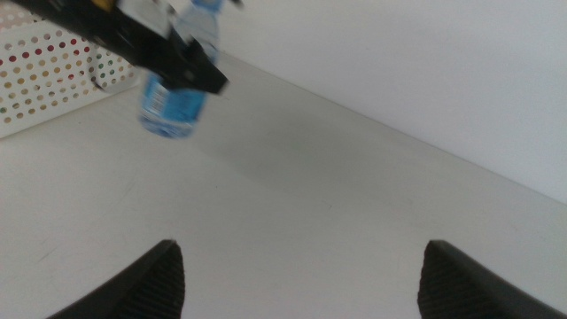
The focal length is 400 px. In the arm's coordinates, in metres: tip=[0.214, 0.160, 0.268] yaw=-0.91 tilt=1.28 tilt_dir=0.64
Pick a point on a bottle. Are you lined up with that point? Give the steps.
Bottle: at (173, 98)
Where the gripper would land if lowered vertically: below the image
Error right in the image: about -0.109 m
Error up in the image: about 0.269 m
Image right, in the arm's axes = (cos(yaw), sin(yaw)) = (cos(-0.91), sin(-0.91)) = (0.614, -0.790)
Image up, in the arm's axes = (-sin(yaw), cos(yaw)) = (0.790, 0.614)
Move = error right * image right + error up * image up = -0.109 * (0.614, -0.790) + 0.269 * (0.790, 0.614) = (0.146, 0.251) m
New position = tip + move = (0.214, 0.160) + (0.146, 0.251) = (0.360, 0.411) m
Distance to move = sqrt(0.146^2 + 0.251^2) = 0.290 m
Lined up (within 0.02 m)? 0.290 >= 0.02, so no
